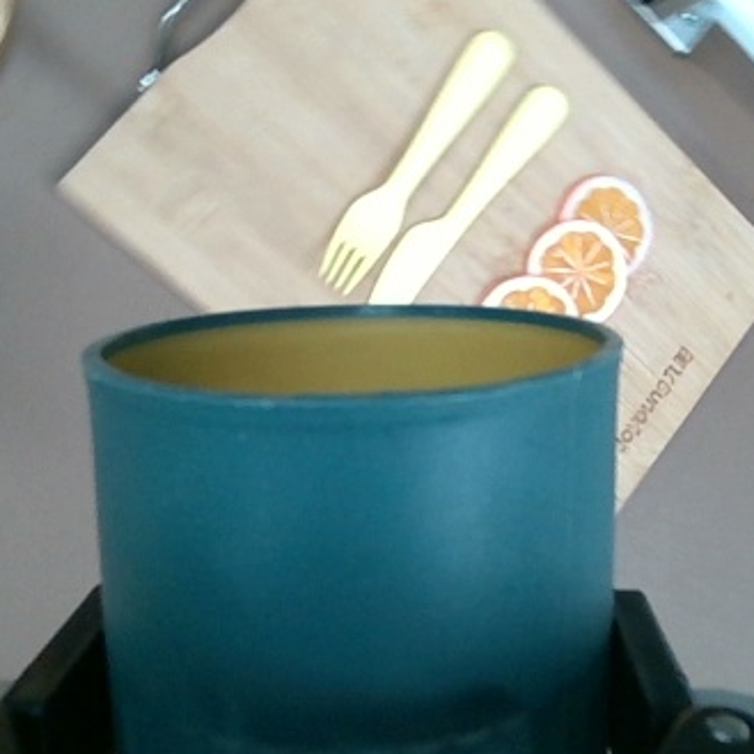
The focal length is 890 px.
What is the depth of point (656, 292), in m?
0.495
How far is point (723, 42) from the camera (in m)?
0.527
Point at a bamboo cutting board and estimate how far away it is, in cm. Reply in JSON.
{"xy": [225, 177], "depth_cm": 42.3}
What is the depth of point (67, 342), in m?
0.415
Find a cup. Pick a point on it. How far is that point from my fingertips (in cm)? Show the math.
Where the fingertips would meet: at (368, 650), depth ≈ 16.4 cm
Cup: at (358, 528), depth ≈ 9.8 cm
Forward = object depth − fingertip depth = 9.8 − 16.4 = -6.6 cm
Right of the fingertips ≈ 0.3 cm
Down from the fingertips ≈ -3.9 cm
Total distance = √(forward² + right² + down²) = √((-6.6)² + 0.3² + (-3.9)²) = 7.7 cm
